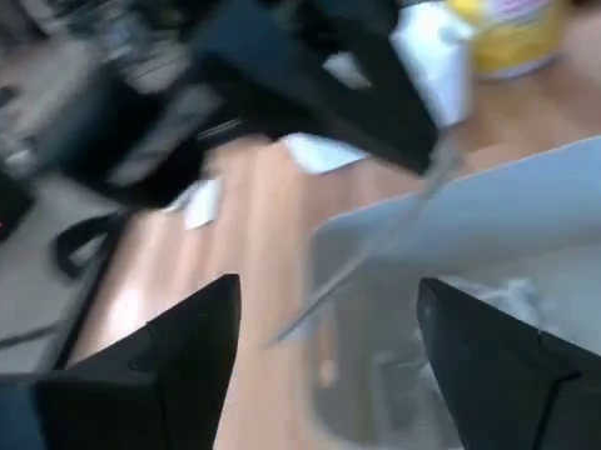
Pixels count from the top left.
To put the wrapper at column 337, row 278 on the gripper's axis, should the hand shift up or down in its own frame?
Move the gripper down.
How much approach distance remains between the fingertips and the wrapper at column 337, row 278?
That'd be 143 mm.
